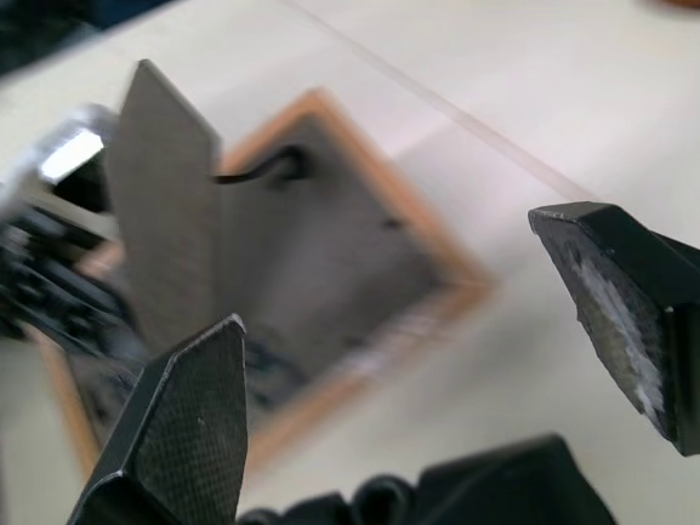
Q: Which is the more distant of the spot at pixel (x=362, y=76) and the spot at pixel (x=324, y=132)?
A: the spot at pixel (x=362, y=76)
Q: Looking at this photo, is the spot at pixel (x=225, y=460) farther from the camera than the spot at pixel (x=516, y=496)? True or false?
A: true
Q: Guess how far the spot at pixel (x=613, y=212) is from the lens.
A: 7.6 centimetres
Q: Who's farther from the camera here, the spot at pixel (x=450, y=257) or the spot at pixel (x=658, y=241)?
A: the spot at pixel (x=450, y=257)
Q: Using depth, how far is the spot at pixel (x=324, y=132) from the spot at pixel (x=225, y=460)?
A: 15.4 centimetres
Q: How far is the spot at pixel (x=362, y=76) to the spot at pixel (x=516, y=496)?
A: 38.4 centimetres
